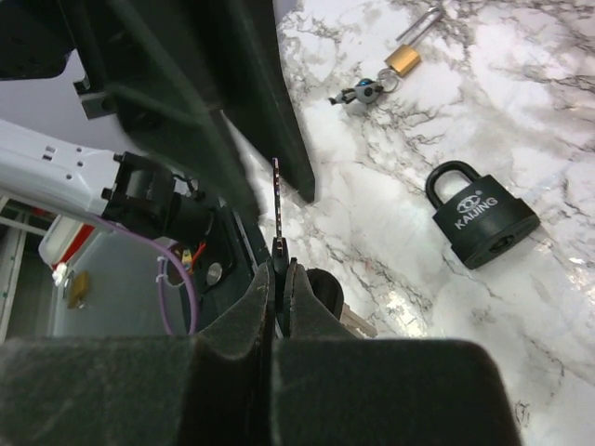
Question: how far away is point (368, 128) from the camera in this shot
Answer: 391 mm

Question: Tell me which of the small brass padlock at pixel (402, 58) and point (233, 203) is more distant from the lens.
Answer: the small brass padlock at pixel (402, 58)

Question: Judging by depth only, is point (378, 176) nearer to the viewer than the black padlock at pixel (479, 218)? Answer yes or no.
Answer: no

Question: What is the depth value of point (502, 302)?
Answer: 250 mm

Question: Distance between the black padlock at pixel (479, 218) and point (368, 128) please
Answer: 177 mm

